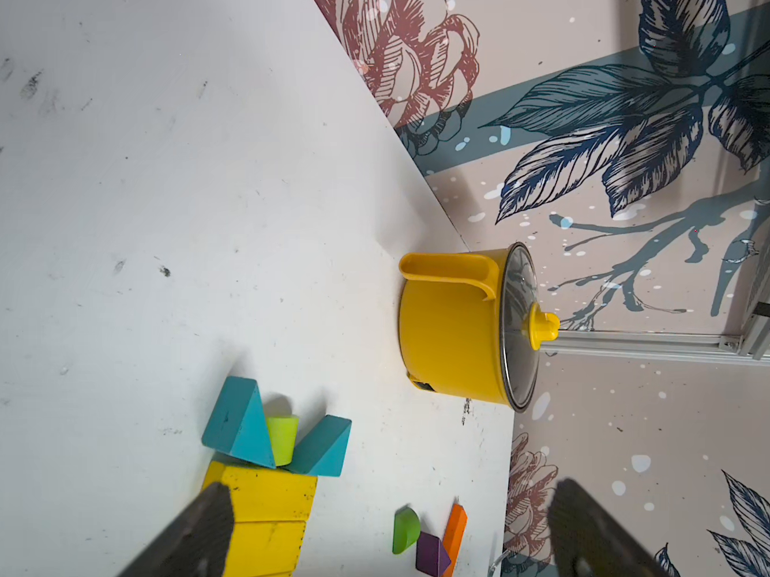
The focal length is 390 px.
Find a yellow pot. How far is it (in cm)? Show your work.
Position in the image: (474, 324)
Edge pixels: (399, 327), (559, 327)
Apparent size = 559 − 399 = 160 px
Physical size ≈ 16.9 cm
Depth = focal length × physical size / apparent size = 390 × 16.9 / 160 = 41.2 cm
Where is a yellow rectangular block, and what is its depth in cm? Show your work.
Position in the image: (267, 545)
Edge pixels: (263, 522), (265, 575)
Apparent size = √((265 − 263)² + (575 − 522)²) = 53 px
Physical size ≈ 3.4 cm
Depth = focal length × physical size / apparent size = 390 × 3.4 / 53 = 25.0 cm
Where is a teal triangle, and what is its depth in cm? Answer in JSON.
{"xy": [236, 432], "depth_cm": 22.9}
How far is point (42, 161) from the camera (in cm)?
17.9
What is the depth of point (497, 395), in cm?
39.3
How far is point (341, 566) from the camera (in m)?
0.347
